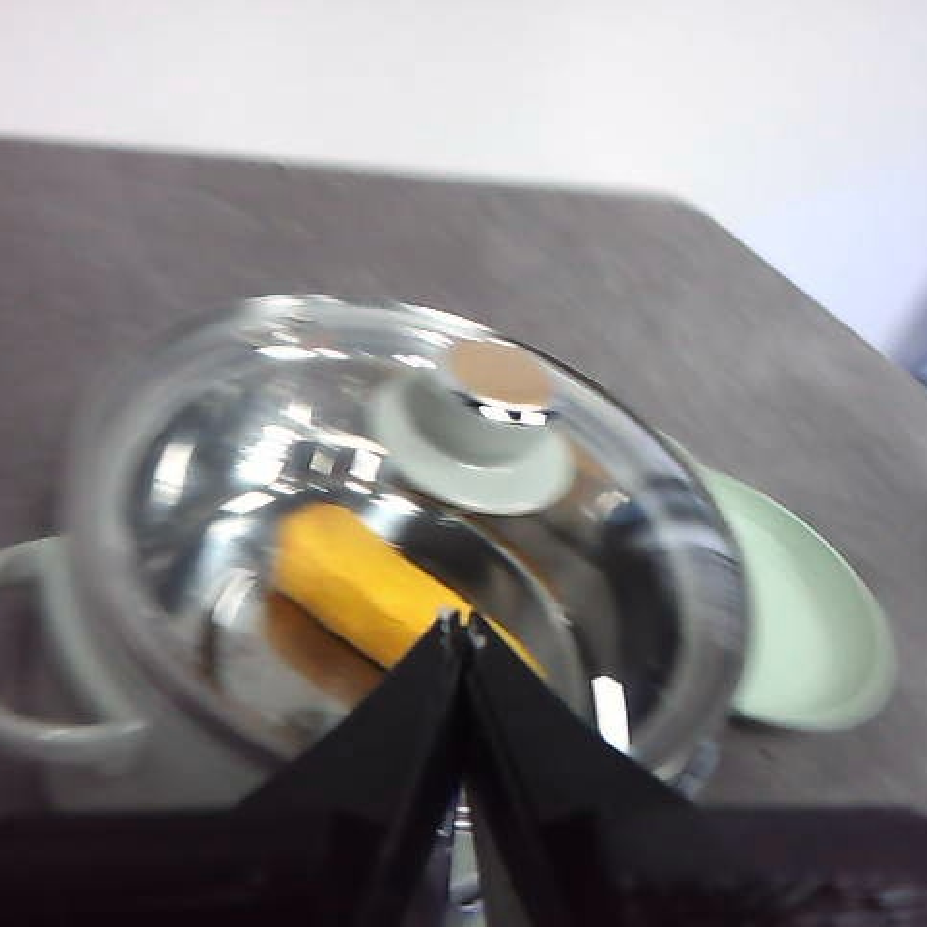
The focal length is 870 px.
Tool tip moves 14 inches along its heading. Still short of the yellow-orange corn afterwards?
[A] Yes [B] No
B
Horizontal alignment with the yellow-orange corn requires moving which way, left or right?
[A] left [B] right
A
